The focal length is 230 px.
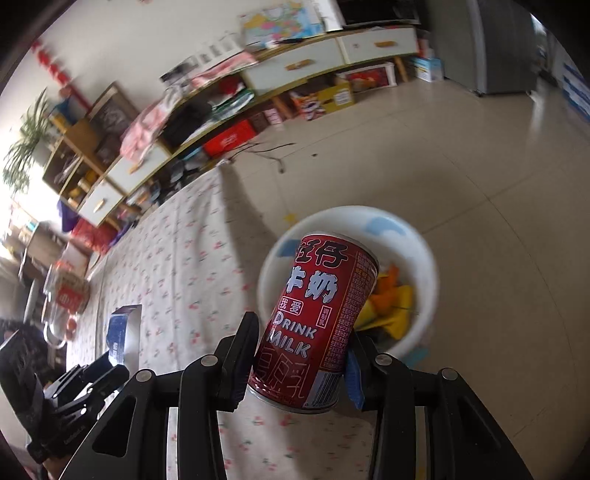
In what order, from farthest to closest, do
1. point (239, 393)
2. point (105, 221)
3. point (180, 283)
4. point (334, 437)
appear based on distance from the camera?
point (105, 221) > point (180, 283) > point (334, 437) > point (239, 393)

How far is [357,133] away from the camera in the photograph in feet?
2.661

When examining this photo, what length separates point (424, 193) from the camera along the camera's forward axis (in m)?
0.577

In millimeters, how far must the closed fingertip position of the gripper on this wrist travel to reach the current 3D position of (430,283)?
142

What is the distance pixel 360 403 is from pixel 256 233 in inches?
12.27

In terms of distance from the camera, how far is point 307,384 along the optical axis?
82 millimetres

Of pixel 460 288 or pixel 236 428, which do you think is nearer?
pixel 236 428

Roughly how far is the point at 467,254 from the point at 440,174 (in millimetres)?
292

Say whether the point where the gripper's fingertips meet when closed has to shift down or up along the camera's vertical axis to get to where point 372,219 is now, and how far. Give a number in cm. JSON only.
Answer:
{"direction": "up", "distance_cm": 8.5}

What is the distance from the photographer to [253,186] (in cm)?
86.8

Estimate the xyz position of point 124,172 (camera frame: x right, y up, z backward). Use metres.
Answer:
(-0.953, 0.487, -0.926)

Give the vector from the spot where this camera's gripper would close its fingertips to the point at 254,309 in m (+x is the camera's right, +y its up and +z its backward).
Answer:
(-0.047, -0.017, -0.110)

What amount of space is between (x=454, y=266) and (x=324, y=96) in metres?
0.941

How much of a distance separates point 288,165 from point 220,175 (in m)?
0.516

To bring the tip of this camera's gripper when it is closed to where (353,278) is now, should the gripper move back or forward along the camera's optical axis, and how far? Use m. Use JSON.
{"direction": "back", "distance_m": 0.031}

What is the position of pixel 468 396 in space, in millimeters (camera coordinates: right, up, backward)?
(58, -46, -49)

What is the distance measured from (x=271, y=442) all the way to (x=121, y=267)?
467 millimetres

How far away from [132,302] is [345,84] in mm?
1196

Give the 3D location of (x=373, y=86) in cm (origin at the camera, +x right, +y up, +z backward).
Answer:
(43.4, 97.4, -95.0)

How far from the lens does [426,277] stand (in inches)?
7.86

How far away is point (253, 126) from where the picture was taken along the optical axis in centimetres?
107.6

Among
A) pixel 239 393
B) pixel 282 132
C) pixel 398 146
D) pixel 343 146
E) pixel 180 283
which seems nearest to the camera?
pixel 239 393

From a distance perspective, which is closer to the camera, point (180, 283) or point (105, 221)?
point (180, 283)

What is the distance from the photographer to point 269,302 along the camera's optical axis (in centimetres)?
24.0

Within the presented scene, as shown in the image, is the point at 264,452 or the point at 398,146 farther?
the point at 398,146

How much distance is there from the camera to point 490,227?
0.453m

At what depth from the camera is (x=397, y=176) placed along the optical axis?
0.642m
